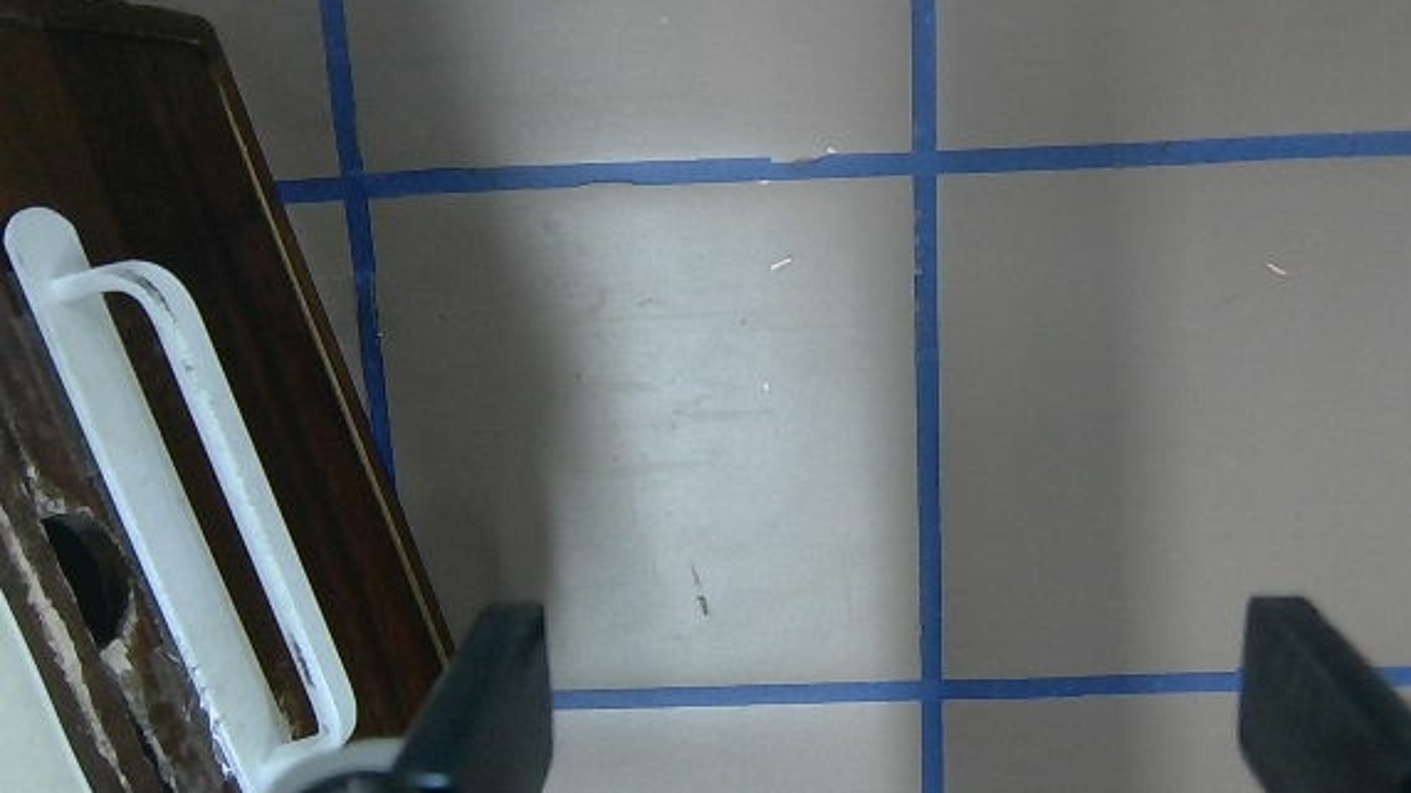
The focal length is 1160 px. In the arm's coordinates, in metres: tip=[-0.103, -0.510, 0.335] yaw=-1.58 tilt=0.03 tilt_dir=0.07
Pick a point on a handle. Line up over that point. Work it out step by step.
Handle: at (63, 287)
Going straight down, the gripper lands at: (857, 297)
Gap right in the image ≈ -0.223 m
Gap up in the image ≈ 0.029 m
Image right, in the arm's axes = (cos(yaw), sin(yaw)) = (cos(-1.58), sin(-1.58)) = (-0.009, -1.000)
Image up, in the arm's axes = (-sin(yaw), cos(yaw)) = (1.000, -0.009)
Move = gap right · image right + gap up · image up = -0.223 · (-0.009, -1.000) + 0.029 · (1.000, -0.009) = (0.031, 0.223) m
New position = tip + move = (-0.103, -0.510) + (0.031, 0.223) = (-0.072, -0.287) m
Length of the move = √(0.031² + 0.223²) = 0.225 m
Lined up already (within 0.02 m)? 0.225 ≥ 0.02, so no
